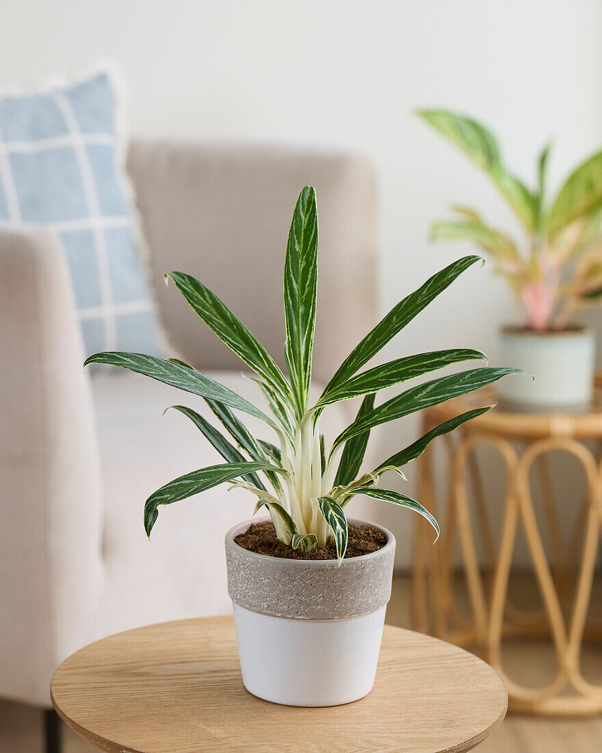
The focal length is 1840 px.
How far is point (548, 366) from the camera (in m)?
2.554
